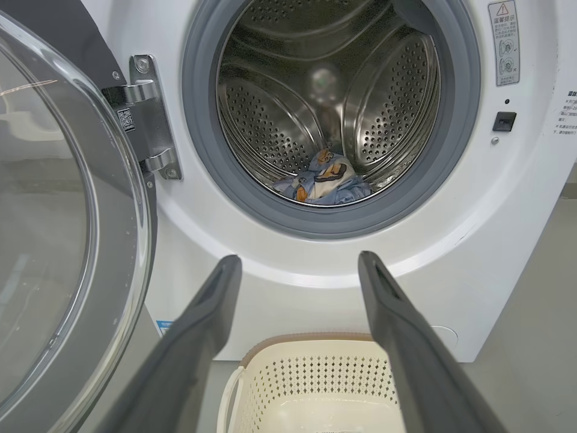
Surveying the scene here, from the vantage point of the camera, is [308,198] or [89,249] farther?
[308,198]

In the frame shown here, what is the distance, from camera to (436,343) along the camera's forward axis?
2.58 inches

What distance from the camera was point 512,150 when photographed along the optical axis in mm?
327

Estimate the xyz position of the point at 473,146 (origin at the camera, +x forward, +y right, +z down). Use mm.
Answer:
(333, 219, -83)

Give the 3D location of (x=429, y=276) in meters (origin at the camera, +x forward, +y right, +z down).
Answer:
(0.420, 0.206, 0.088)

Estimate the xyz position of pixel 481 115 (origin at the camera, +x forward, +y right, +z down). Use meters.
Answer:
(0.314, 0.218, -0.114)

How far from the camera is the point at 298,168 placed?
0.70 meters

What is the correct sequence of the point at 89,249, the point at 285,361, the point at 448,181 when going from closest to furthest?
the point at 89,249 < the point at 448,181 < the point at 285,361

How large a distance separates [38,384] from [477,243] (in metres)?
0.48

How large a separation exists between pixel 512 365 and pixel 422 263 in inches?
13.87

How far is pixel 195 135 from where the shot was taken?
1.141ft

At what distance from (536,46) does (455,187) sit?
6.70 inches

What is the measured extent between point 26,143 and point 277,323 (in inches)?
15.75

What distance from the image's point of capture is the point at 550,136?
0.987ft

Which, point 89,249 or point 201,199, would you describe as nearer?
point 89,249

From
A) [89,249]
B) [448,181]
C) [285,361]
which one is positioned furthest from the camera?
[285,361]

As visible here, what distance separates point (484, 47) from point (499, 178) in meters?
0.16

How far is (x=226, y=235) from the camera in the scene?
1.389ft

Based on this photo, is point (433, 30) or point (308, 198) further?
point (308, 198)

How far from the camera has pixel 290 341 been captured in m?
0.47

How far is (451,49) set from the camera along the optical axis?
28.0 cm

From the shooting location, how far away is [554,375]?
20.10 inches

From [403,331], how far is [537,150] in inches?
14.40
